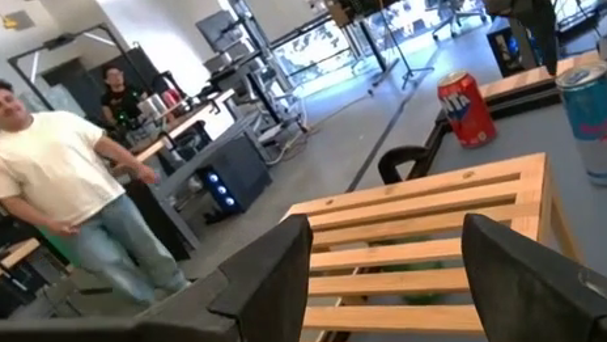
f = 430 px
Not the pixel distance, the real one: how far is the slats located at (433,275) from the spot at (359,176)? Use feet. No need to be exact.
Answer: about 9 feet
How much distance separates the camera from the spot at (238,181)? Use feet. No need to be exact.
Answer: about 12 feet
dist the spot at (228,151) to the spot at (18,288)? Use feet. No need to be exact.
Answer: about 6 feet
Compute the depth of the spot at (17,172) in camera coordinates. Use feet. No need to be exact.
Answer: about 7 feet
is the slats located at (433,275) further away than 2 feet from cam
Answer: no
